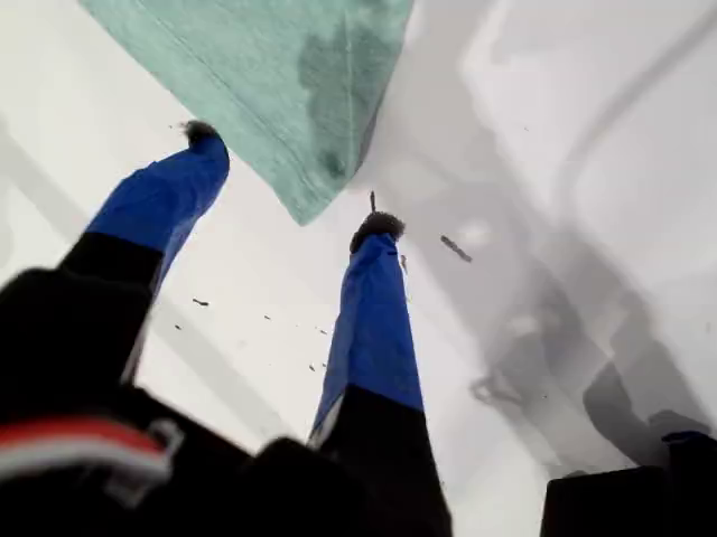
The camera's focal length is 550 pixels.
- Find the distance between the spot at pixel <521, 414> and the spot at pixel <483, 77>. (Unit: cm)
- 14.7cm
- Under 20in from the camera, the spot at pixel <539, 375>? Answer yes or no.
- yes
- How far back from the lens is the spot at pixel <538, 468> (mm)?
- 258mm
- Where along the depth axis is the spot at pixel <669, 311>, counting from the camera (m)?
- 0.197m
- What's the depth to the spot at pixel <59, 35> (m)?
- 0.259m
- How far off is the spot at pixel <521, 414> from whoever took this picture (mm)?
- 246mm
